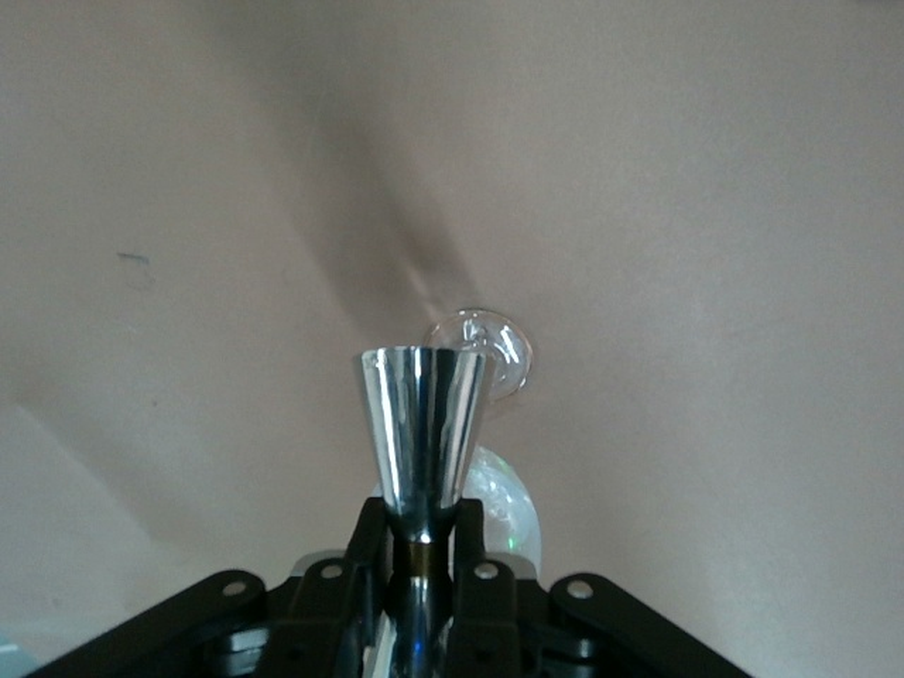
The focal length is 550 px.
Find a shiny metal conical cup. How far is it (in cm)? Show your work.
Pixel: (425, 394)
Opposite edges: (426, 348), (426, 543)
Span in the image = 543 − 348 = 195 px
Actual span ≈ 5.1 cm
Depth = focal length × actual span / span in the image = 550 × 5.1 / 195 = 14.4 cm
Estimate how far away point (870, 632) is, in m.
0.44
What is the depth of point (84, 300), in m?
0.36
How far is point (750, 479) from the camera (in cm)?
37.2
